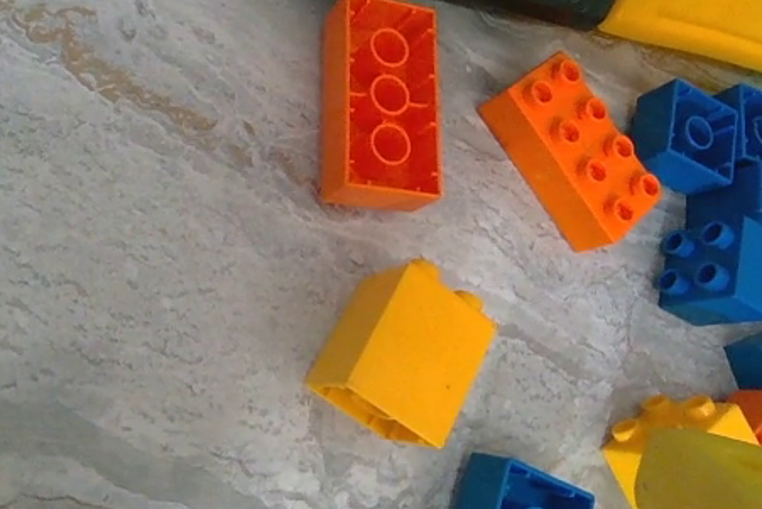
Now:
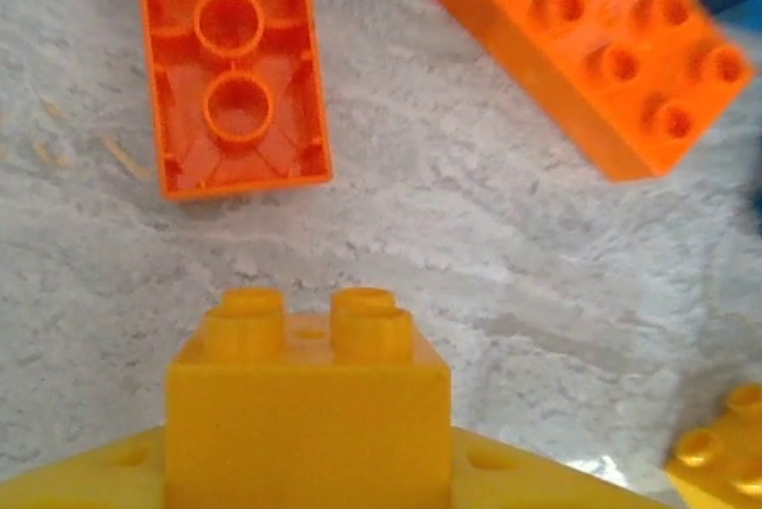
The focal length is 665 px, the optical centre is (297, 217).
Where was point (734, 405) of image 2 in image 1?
[646, 406]
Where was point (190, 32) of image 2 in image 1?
[368, 95]
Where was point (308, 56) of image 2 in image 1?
[433, 125]
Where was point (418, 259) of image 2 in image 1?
[461, 276]
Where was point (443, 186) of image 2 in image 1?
[479, 233]
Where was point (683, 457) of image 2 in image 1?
[617, 435]
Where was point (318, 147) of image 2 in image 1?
[435, 177]
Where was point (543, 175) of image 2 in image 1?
[537, 238]
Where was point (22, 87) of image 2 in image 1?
[232, 109]
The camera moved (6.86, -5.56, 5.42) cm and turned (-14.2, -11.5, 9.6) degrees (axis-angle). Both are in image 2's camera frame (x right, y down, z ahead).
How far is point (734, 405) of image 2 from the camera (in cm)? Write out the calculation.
Same point in image 1: (646, 406)
Lens distortion: small
Without the rotation = (646, 406) rotated by (14.2, 11.5, -9.6) degrees = (841, 172)
Shift in y = 172 - 405 = -233 px
Pixels from centre = 172 - 217 = -45 px
Depth = (focal length * move down - pixels from centre * move ahead) / shift = (665 * (-5.56) - (-45) * 5.42) / (-233) = (-3697.4 - (-243.9)) / (-233) = -3453.5 / (-233) = 14.8 cm
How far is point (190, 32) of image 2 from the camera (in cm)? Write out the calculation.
Same point in image 1: (368, 95)
Lens distortion: small
Without the rotation = (368, 95) rotated by (14.2, 11.5, -9.6) degrees = (481, -121)
Shift in x = 481 - 190 = 291 px
Pixels from centre = 481 - 297 = 184 px
Depth = (focal length * move right - pixels from centre * move ahead) / shift = (665 * 6.86 - 184 * 5.42) / 291 = (4561.9 - 997.28) / 291 = 3564.62 / 291 = 12.2 cm
